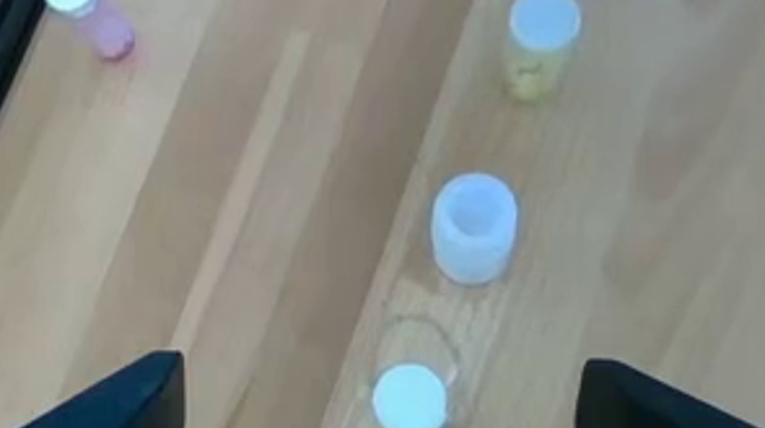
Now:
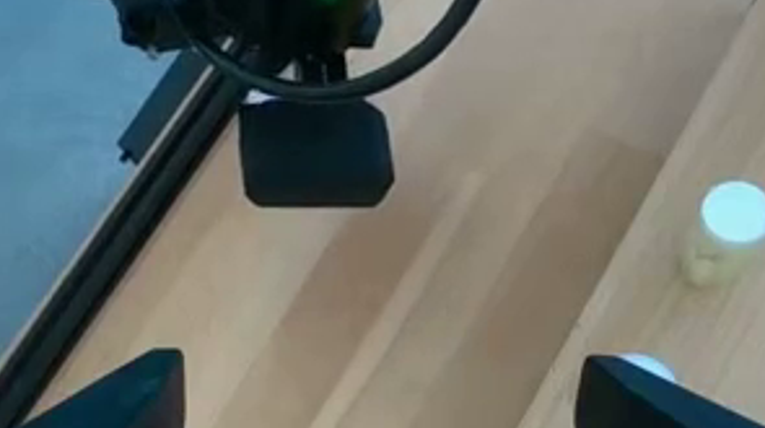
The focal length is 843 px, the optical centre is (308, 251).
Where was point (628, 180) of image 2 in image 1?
[450, 11]
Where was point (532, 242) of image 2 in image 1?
[367, 91]
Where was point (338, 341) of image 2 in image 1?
[192, 226]
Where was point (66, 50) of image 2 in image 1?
out of view
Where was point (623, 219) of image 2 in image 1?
[450, 51]
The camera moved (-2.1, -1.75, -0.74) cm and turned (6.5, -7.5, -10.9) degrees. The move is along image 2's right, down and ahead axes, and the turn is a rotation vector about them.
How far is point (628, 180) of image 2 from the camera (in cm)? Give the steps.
Match in image 1: (450, 11)
Lens distortion: small
Corrected for the turn = (450, 11) rotated by (-6.5, 7.5, 10.9) degrees = (596, 146)
Parallax in y = 146 - 180 = -34 px
Pixels from centre = 146 - 251 = -105 px
Depth = (focal length * move down - pixels from centre * move ahead) / parallax = (843 * (-1.75) - (-105) * (-0.74)) / (-34) = (-1475.25 - 77.7) / (-34) = -1552.95 / (-34) = 45.7 cm
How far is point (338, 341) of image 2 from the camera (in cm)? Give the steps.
Match in image 1: (192, 226)
Lens distortion: small
Corrected for the turn = (192, 226) rotated by (-6.5, 7.5, 10.9) degrees = (300, 310)
Parallax in x = 300 - 338 = -38 px
Pixels from centre = 300 - 308 = -8 px
Depth = (focal length * move right - pixels from centre * move ahead) / parallax = (843 * (-2.1) - (-8) * (-0.74)) / (-38) = (-1770.3 - 5.92) / (-38) = -1776.22 / (-38) = 46.7 cm
